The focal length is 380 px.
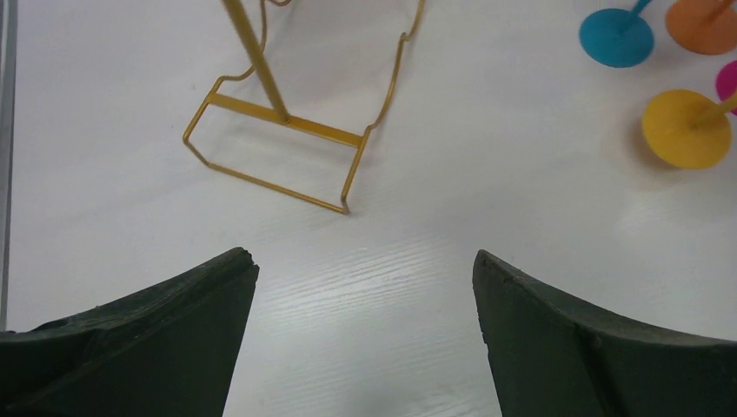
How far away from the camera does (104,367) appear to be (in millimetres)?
68

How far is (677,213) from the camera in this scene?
0.336 metres

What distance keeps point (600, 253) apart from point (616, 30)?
24.2 centimetres

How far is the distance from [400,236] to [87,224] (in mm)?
303

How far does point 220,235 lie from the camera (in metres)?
0.352

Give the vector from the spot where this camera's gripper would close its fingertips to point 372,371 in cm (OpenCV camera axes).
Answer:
(0.4, 11.5, 16.2)

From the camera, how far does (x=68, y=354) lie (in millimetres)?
61

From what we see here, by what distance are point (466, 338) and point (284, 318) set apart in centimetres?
15.6

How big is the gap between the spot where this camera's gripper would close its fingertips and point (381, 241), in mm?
194

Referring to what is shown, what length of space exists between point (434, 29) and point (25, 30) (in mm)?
476

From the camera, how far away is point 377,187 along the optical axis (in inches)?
14.09

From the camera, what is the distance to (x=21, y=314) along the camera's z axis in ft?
1.116

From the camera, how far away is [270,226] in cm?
35.2

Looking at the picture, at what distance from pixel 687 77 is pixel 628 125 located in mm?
86

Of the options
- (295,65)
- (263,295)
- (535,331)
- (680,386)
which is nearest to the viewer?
(680,386)

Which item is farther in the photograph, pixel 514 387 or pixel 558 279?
pixel 558 279

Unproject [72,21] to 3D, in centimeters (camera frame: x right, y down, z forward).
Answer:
(-35.4, -22.6, 43.9)

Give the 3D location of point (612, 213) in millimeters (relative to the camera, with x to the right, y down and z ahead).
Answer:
(216, 0, 339)

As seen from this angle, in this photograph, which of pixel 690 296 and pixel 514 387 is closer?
pixel 514 387

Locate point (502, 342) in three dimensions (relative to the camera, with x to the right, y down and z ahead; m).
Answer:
(0.038, 0.038, 0.111)

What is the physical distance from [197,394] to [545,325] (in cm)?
9.3

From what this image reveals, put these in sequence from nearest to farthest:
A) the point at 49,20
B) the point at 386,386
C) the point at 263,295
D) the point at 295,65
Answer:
the point at 386,386 → the point at 263,295 → the point at 295,65 → the point at 49,20

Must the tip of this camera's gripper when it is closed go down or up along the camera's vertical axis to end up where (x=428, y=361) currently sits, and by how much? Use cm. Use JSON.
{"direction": "down", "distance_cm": 10.7}

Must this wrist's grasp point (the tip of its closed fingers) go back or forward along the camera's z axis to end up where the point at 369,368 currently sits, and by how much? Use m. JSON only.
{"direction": "forward", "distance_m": 0.162}

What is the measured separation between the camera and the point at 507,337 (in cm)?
10.8

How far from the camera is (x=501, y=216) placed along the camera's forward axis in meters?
0.344

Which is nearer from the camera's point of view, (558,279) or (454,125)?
(558,279)
